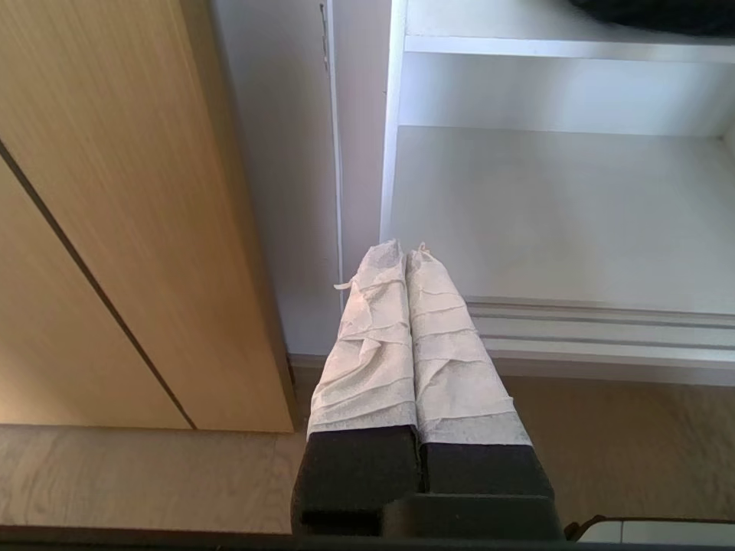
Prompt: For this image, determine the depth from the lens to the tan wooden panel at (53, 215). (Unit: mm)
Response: 384 millimeters.

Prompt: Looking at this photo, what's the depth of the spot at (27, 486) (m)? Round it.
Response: 0.72 meters.

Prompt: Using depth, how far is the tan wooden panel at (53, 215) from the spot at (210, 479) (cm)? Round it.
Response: 50 centimeters.

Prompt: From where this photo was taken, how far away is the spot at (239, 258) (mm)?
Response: 428 millimeters.

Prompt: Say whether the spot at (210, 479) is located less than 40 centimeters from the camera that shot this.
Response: Nope.

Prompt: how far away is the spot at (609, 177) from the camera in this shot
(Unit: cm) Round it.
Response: 107 centimeters.

